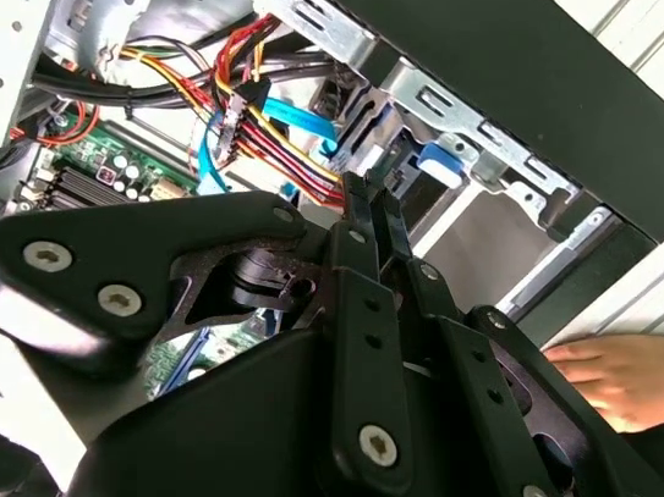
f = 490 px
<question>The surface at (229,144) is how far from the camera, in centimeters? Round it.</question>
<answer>Estimated at 16 centimeters.</answer>
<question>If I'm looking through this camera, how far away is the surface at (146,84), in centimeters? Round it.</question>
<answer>Maybe 31 centimeters.</answer>
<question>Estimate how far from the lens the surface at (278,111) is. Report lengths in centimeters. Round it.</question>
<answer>Somewhere near 21 centimeters.</answer>
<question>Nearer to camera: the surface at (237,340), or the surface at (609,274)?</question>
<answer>The surface at (609,274) is nearer the lens.</answer>
